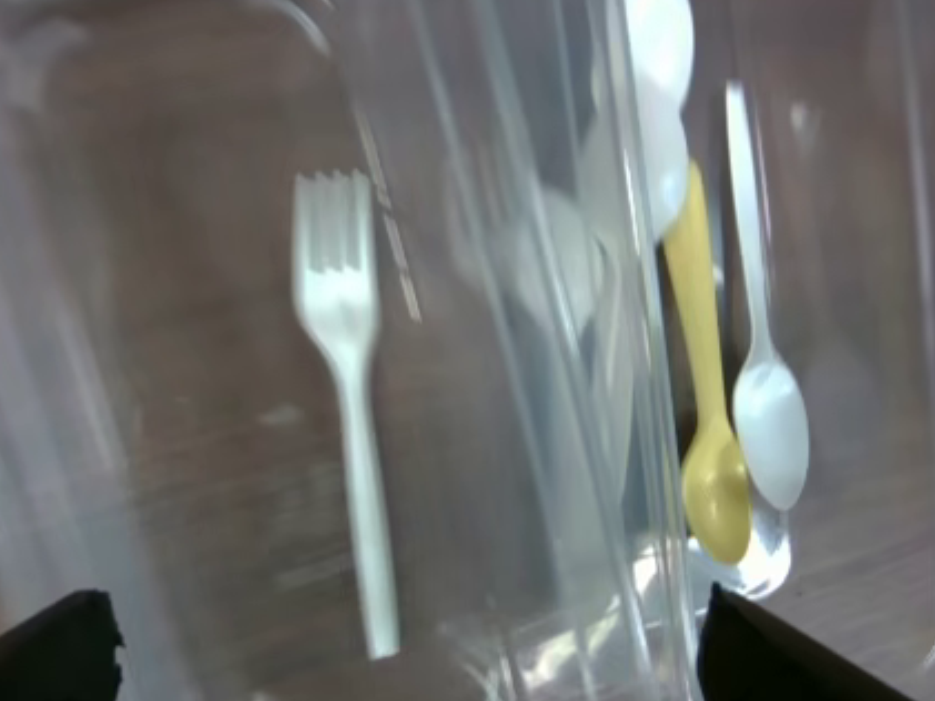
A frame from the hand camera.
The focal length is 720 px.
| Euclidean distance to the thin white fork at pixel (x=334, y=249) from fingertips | 18.0 cm. |
